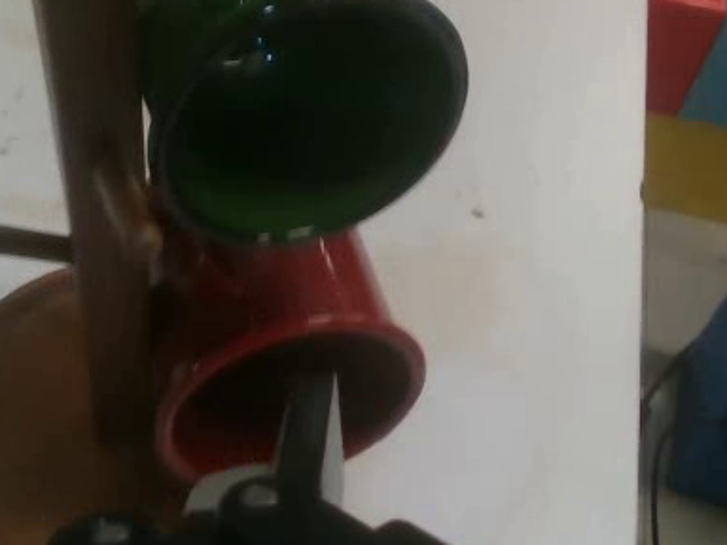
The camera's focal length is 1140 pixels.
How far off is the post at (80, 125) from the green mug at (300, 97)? Close to 7.5 cm.
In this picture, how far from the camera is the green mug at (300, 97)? The green mug at (300, 97) sits about 35.1 cm away.
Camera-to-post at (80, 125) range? The post at (80, 125) sits about 30.3 cm away.
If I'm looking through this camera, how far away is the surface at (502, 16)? 64.7 cm or so.
